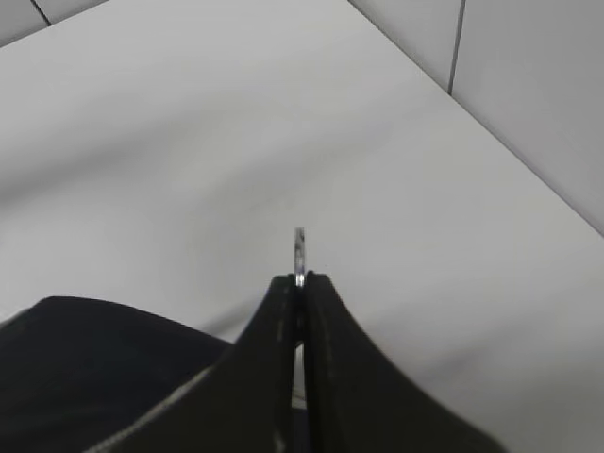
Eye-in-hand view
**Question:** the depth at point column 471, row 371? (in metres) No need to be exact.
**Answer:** about 0.31 metres

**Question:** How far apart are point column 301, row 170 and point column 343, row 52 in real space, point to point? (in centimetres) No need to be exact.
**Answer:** about 17 centimetres

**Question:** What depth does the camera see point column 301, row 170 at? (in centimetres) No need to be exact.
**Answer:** about 43 centimetres

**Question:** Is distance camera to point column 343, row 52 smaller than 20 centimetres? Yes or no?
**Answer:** no

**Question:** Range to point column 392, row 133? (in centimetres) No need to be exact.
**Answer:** about 44 centimetres

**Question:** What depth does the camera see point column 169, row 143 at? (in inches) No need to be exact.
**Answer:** about 19 inches

